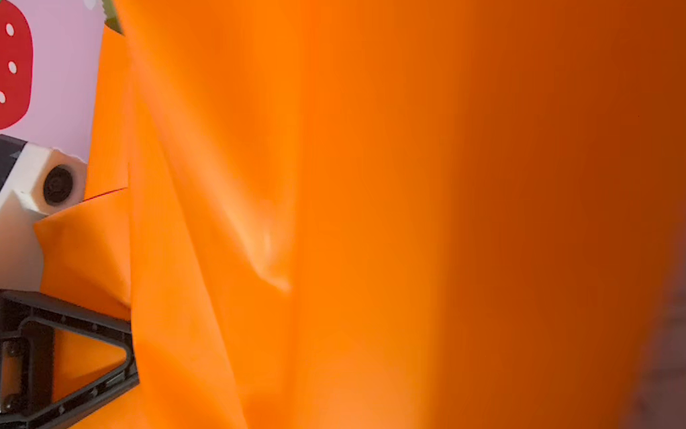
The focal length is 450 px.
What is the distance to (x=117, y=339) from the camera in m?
0.18

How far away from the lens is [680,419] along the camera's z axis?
0.217 ft

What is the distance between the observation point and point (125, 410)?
185 millimetres

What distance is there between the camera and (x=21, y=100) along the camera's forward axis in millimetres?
601
